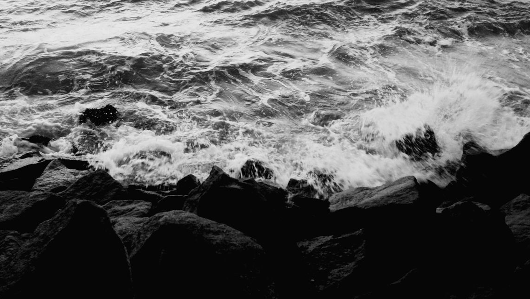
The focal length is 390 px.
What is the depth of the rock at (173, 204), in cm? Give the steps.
Opposite edges: (156, 204), (185, 200)
Actual size ~ 28.6 cm
Apparent size = sqrt((185 - 156)**2 + (204 - 200)**2) = 29 px
Depth = focal length * actual size / apparent size = 390 * 28.6 / 29 = 384.6 cm
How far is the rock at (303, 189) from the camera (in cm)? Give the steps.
Opposite edges: (286, 186), (317, 192)
Actual size ~ 41.3 cm
Apparent size = sqrt((317 - 286)**2 + (192 - 186)**2) = 32 px
Depth = focal length * actual size / apparent size = 390 * 41.3 / 32 = 503.3 cm
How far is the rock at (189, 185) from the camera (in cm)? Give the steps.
Opposite edges: (176, 192), (196, 176)
Actual size ~ 29.1 cm
Apparent size = sqrt((196 - 176)**2 + (192 - 176)**2) = 26 px
Depth = focal length * actual size / apparent size = 390 * 29.1 / 26 = 436.5 cm
